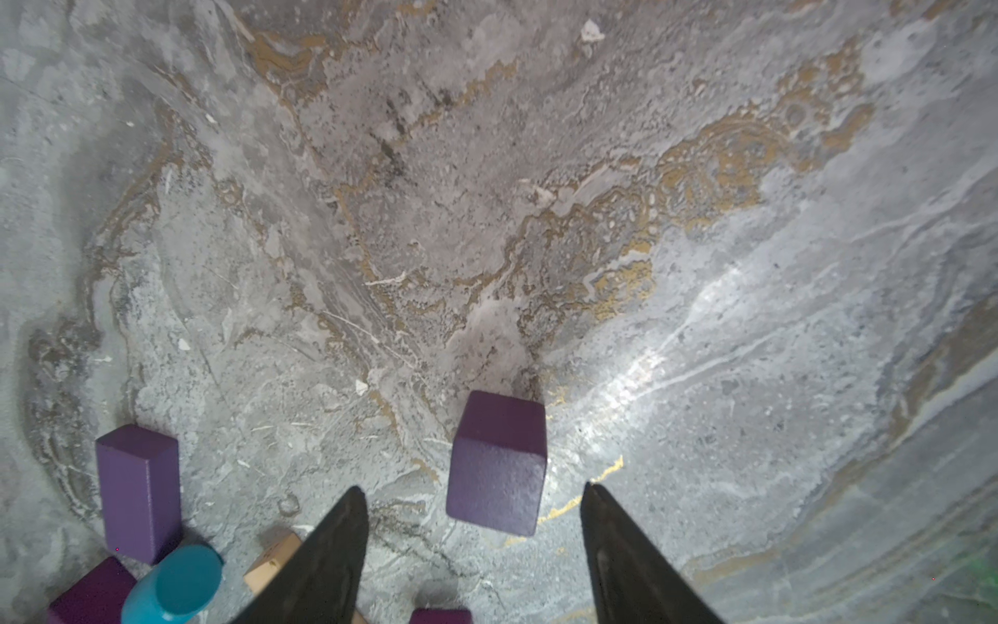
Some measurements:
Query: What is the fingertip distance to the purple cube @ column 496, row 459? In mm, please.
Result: 15 millimeters
